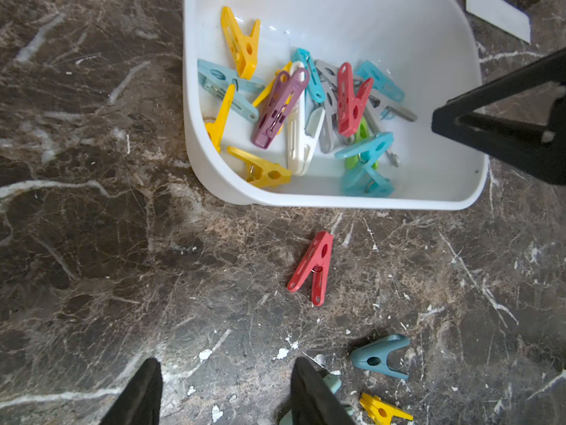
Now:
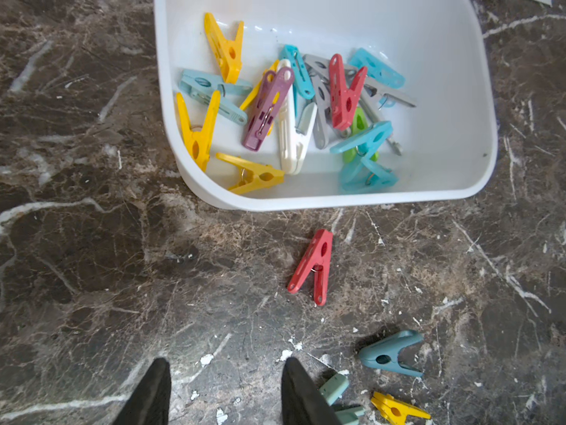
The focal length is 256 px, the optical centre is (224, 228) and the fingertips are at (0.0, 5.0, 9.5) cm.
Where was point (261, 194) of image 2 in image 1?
[270, 190]
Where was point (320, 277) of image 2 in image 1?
[319, 278]
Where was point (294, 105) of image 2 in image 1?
[304, 107]
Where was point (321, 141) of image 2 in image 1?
[326, 146]
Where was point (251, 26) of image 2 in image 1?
[266, 25]
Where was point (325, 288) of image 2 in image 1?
[323, 289]
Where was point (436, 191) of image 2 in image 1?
[431, 201]
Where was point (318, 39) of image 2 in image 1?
[328, 46]
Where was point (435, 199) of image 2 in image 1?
[429, 208]
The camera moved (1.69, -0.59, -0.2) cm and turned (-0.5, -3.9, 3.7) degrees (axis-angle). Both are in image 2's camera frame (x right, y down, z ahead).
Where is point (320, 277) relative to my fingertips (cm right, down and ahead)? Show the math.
Match in image 1: (319, 278)
Lens distortion: small
Without the rotation = (319, 278) rotated by (0.5, 3.9, -3.7) degrees = (342, 270)
Disparity in x = 342 - 320 = 22 px
Pixels from centre = 342 - 224 = 118 px
Depth = (focal length × move right - pixels from centre × move ahead) / disparity = (256 × 1.69 - 118 × (-0.2)) / 22 = (432.64 - (-23.6)) / 22 = 456.24 / 22 = 20.7 cm
Right of the camera ≈ 7.8 cm
Down from the camera ≈ 3.7 cm
Offset = (right, down, depth) - fingertips = (7.8, 3.7, 20.7) - (0.0, 5.0, 9.5) = (7.8, -1.3, 11.2) cm
If I closed now, would that point be between the fingertips? no
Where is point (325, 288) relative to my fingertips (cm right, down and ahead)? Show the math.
Match in image 1: (323, 289)
Lens distortion: small
Without the rotation = (323, 289) rotated by (0.5, 3.9, -3.7) degrees = (347, 281)
Disparity in x = 347 - 325 = 22 px
Pixels from centre = 347 - 224 = 123 px
Depth = (focal length × move right - pixels from centre × move ahead) / disparity = (256 × 1.69 - 123 × (-0.2)) / 22 = (432.64 - (-24.6)) / 22 = 457.24 / 22 = 20.8 cm
Right of the camera ≈ 8.2 cm
Down from the camera ≈ 4.6 cm
Offset = (right, down, depth) - fingertips = (8.2, 4.6, 20.8) - (0.0, 5.0, 9.5) = (8.2, -0.4, 11.3) cm
If I closed now, would that point be between the fingertips? no
